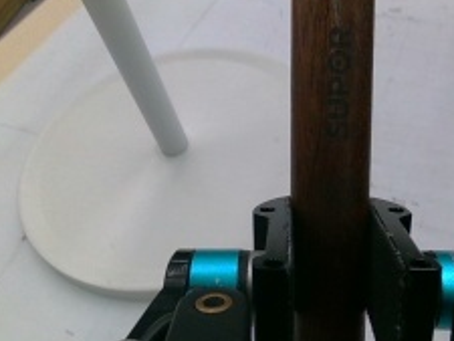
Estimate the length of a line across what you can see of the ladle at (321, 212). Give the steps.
Physical size ~ 1.6 cm
Endpoints: (293, 212), (370, 212)
Apparent size = 370 - 293 = 77 px
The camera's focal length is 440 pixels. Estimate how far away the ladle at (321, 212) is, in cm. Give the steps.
Distance = focal length * physical size / apparent size = 440 * 1.6 / 77 = 9.1 cm
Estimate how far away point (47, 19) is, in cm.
44.7
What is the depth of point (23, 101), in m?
0.354
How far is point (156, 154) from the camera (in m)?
0.291
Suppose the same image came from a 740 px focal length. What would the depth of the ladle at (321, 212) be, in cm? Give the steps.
Distance = focal length * physical size / apparent size = 740 * 1.6 / 77 = 15.4 cm
